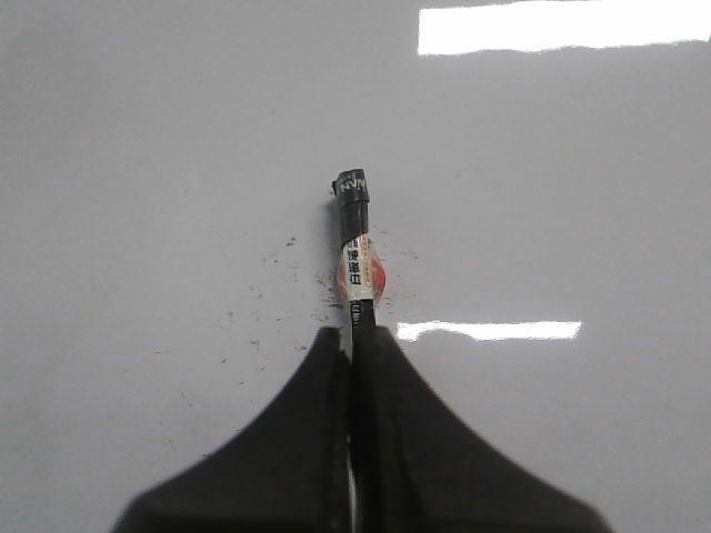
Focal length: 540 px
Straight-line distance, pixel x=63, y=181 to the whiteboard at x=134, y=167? ~4.6 centimetres
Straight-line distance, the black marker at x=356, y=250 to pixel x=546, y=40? ~20.4 centimetres
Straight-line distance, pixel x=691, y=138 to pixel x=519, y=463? ~23.7 centimetres
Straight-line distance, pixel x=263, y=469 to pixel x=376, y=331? ~5.3 centimetres
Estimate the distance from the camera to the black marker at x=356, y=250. ~31.5 centimetres
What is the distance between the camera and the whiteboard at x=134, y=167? ~35.9 centimetres
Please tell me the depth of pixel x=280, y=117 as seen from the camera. ~36.7 centimetres
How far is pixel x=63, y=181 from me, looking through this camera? ~35.7 centimetres
